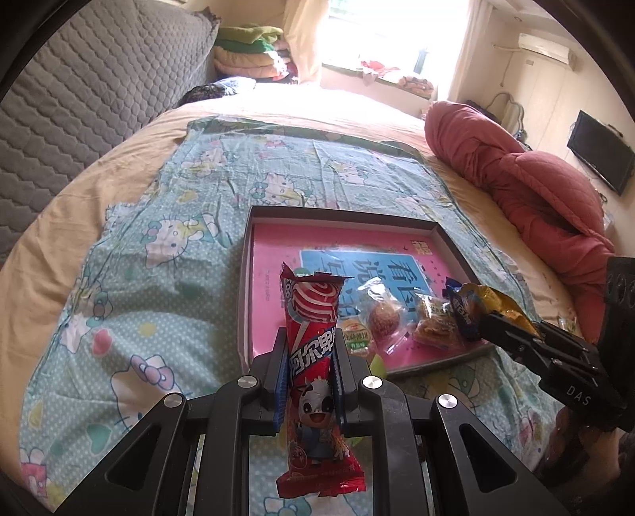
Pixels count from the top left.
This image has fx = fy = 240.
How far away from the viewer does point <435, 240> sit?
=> 36.9 centimeters
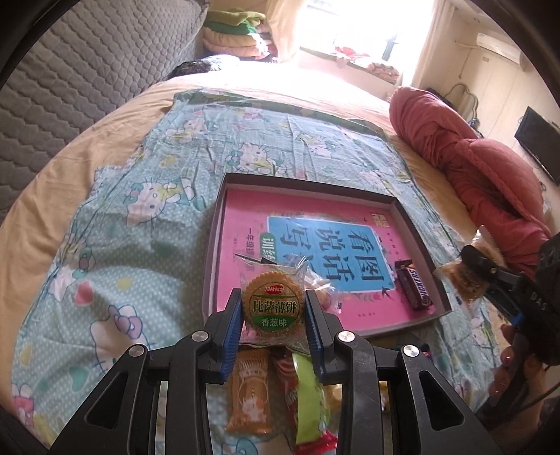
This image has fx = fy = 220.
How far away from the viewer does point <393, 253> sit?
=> 29.4 centimeters
